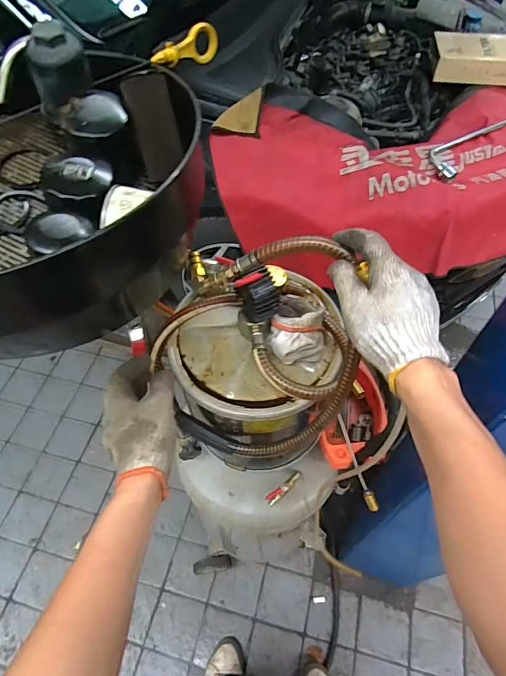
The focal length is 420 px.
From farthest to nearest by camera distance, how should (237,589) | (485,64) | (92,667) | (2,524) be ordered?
(2,524), (237,589), (485,64), (92,667)

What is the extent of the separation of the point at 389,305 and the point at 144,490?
0.300 m

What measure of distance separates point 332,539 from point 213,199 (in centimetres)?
112.8

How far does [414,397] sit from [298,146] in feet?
2.516

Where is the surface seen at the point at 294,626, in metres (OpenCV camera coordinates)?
(0.123, 0.849, 1.232)

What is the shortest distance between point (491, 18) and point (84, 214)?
1.646 metres

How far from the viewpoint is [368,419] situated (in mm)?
859

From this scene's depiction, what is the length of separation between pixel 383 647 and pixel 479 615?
1.116 meters

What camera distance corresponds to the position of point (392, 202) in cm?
97.8

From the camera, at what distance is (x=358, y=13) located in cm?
131.7

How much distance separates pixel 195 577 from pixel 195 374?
41.70 inches

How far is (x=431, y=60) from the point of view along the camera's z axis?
1207 mm

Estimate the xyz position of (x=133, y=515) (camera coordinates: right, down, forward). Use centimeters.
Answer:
(-11.7, 17.4, 41.0)

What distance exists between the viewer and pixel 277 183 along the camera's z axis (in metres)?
0.982

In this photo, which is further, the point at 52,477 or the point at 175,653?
the point at 52,477

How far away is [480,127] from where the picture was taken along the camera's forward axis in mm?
1094

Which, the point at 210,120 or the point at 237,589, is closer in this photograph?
the point at 210,120

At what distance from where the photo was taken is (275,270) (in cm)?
59.6

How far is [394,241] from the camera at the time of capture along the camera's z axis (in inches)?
39.54

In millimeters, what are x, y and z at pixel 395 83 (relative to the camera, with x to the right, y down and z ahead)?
(410, -729, 1199)

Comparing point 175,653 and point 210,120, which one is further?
point 175,653

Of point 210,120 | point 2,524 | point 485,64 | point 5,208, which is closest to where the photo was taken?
point 5,208

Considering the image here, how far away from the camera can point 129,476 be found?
42.6 cm
